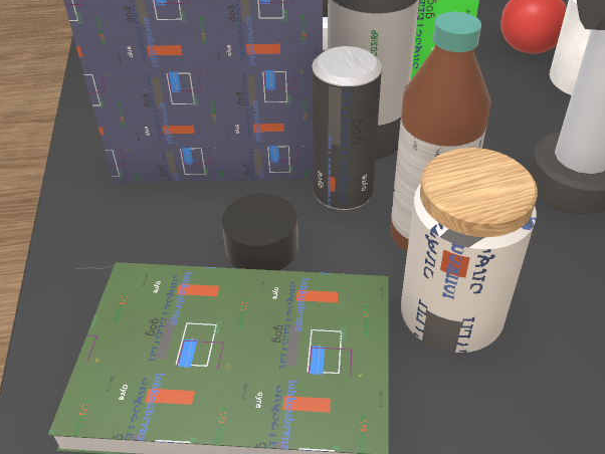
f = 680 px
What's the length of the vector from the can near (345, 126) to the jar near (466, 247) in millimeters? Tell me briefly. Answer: About 162 millimetres.
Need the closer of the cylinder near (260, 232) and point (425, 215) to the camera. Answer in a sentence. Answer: The nearer one is point (425, 215).
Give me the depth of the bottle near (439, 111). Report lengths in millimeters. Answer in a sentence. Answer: It's roughly 451 millimetres from the lens.
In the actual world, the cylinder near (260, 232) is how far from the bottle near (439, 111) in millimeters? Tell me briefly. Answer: ~166 millimetres
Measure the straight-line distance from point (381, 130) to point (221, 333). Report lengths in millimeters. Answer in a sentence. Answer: That's roughly 248 millimetres.
